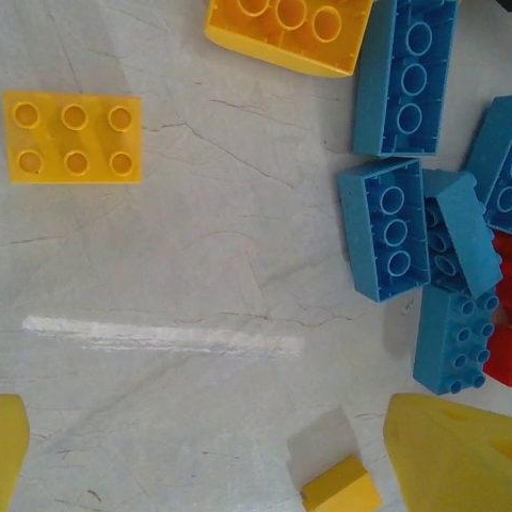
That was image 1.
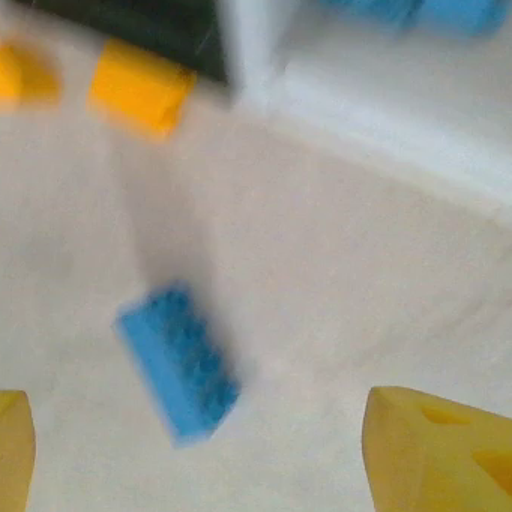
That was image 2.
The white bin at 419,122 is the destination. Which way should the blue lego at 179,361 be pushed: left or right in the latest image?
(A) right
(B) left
A
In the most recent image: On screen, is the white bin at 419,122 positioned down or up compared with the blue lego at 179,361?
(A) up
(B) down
A
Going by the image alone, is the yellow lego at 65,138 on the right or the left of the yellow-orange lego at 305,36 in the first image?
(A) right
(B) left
B
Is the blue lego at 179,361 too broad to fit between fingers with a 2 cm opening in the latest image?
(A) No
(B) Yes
B
